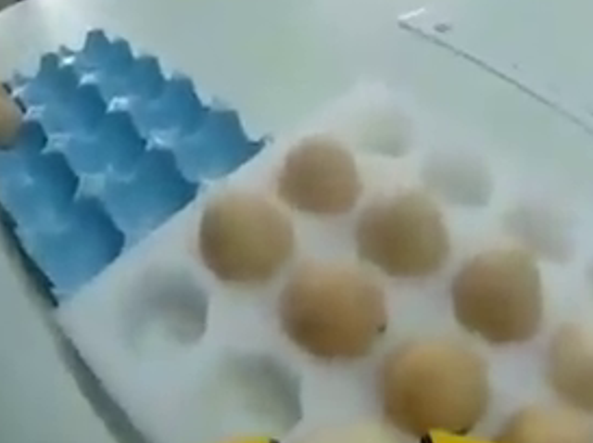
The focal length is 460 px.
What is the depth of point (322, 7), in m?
0.429
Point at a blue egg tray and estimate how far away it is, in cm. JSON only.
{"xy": [120, 144], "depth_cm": 24.9}
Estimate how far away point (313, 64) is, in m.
0.359
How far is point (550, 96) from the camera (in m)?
0.364
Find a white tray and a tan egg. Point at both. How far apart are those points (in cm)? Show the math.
White tray: at (187, 350), depth ≈ 17.2 cm
Tan egg: at (333, 313), depth ≈ 17.8 cm
Gap across the image ≈ 6.1 cm
Depth gap = 17.8 - 17.2 = 0.6 cm
Total distance = √(gap across the image² + depth gap²) = √(6.1² + 0.6²) = 6.1 cm
